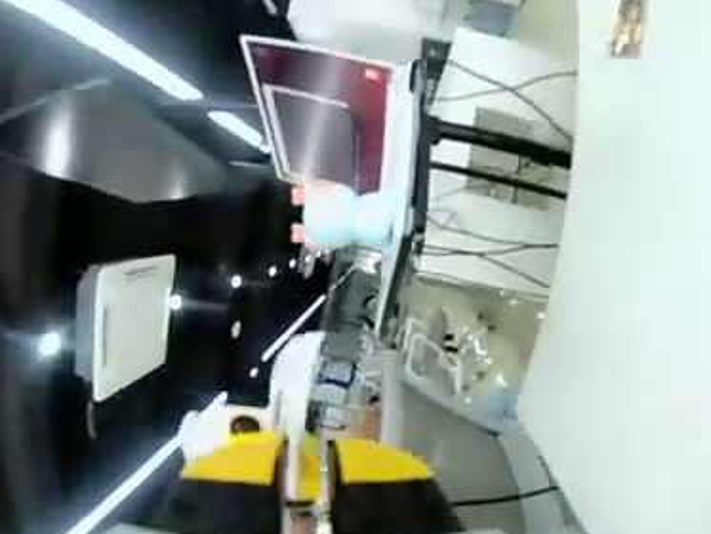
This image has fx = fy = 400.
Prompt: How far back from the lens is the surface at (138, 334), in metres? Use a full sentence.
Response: The distance between the lens and the surface at (138, 334) is 2.62 m.

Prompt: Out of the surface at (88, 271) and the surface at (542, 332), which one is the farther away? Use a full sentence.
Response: Comparing how far the surface at (88, 271) and the surface at (542, 332) are from the camera, the farther is the surface at (88, 271).

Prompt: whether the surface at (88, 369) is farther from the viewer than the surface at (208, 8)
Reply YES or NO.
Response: NO

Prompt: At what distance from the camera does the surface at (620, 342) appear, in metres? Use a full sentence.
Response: From the viewpoint of this photo, the surface at (620, 342) is 0.23 m away.

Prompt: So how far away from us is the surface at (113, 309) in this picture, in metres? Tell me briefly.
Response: The surface at (113, 309) sits 2.26 m from the camera.

